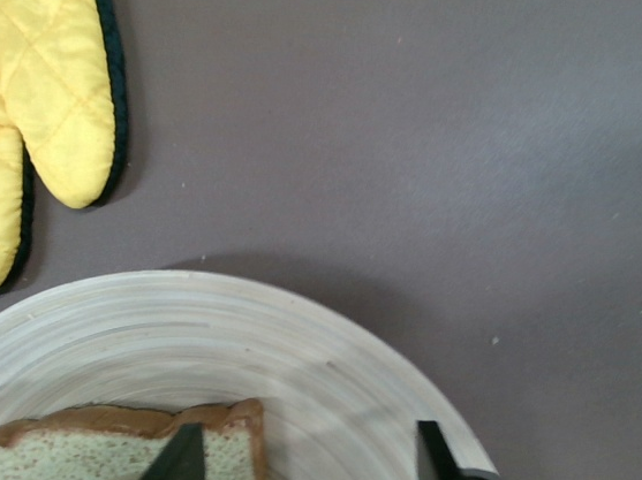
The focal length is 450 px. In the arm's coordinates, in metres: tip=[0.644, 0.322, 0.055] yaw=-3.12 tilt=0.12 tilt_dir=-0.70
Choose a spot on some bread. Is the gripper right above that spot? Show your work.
Bread: at (58, 457)
Spot straight below the gripper: (319, 411)
Error right in the picture ~ -0.110 m
Error up in the picture ~ -0.018 m
Picture right, in the arm's axes = (cos(yaw), sin(yaw)) = (cos(-3.12), sin(-3.12)) = (-1.000, -0.022)
Picture up, in the arm's axes = (-sin(yaw), cos(yaw)) = (0.022, -1.000)
Move = error right * picture right + error up * picture up = -0.110 * (-1.000, -0.022) + (-0.018) * (0.022, -1.000) = (0.110, 0.020) m
Goal = tip + move = (0.644, 0.322) + (0.110, 0.020) = (0.754, 0.342) m
Length of the move = sqrt(0.110**2 + 0.020**2) = 0.112 m
Lined up (within 0.02 m)? 0.112 >= 0.02, so no
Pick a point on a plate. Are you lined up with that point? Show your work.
Plate: at (171, 341)
Spot straight below the gripper: (319, 411)
Error right in the picture ~ -0.061 m
Error up in the picture ~ 0.031 m
Picture right, in the arm's axes = (cos(yaw), sin(yaw)) = (cos(-3.12), sin(-3.12)) = (-1.000, -0.022)
Picture up, in the arm's axes = (-sin(yaw), cos(yaw)) = (0.022, -1.000)
Move = error right * picture right + error up * picture up = -0.061 * (-1.000, -0.022) + 0.031 * (0.022, -1.000) = (0.062, -0.030) m
Goal = tip + move = (0.644, 0.322) + (0.062, -0.030) = (0.706, 0.292) m
Length of the move = sqrt(0.062**2 + (-0.030)**2) = 0.069 m
Lined up (within 0.02 m)? 0.069 >= 0.02, so no
